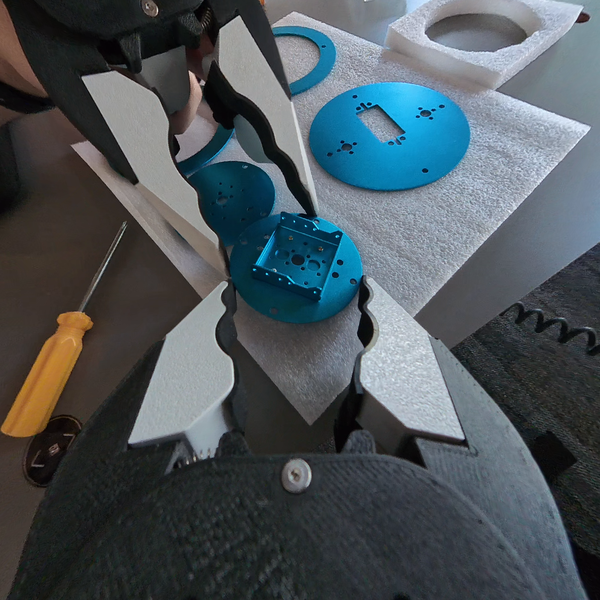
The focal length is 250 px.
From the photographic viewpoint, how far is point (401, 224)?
165 millimetres

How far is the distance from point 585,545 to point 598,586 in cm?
43.2

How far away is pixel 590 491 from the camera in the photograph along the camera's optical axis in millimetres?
635

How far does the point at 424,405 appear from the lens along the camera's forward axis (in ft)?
0.221

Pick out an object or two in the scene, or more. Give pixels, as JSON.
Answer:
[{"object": "blue ring", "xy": [327, 55]}]

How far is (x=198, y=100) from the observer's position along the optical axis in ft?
0.567

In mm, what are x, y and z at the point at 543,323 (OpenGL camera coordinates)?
(433, -42, -447)

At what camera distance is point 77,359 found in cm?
15.7

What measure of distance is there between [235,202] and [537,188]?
205mm

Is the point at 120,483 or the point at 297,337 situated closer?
the point at 120,483

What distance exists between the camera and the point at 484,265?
0.151 m

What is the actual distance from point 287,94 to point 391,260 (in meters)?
0.110

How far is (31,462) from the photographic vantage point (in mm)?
138

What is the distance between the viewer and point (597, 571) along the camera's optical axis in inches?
13.96

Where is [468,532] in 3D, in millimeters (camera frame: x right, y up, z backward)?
(29, -40, -43)

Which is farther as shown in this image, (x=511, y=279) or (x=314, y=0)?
(x=314, y=0)

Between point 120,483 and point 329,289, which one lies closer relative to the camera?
point 120,483

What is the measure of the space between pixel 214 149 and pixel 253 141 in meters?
0.060
